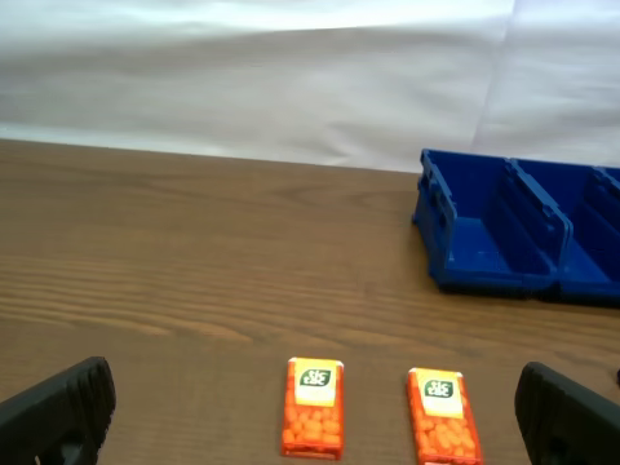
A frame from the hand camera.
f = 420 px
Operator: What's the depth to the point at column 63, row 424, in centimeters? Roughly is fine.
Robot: 8
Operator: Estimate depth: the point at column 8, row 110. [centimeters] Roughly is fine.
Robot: 59
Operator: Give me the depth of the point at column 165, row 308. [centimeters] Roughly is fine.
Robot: 34
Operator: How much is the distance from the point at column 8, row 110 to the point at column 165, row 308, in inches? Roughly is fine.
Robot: 18
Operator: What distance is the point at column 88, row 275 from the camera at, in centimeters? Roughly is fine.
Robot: 37
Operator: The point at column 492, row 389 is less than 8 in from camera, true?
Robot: no
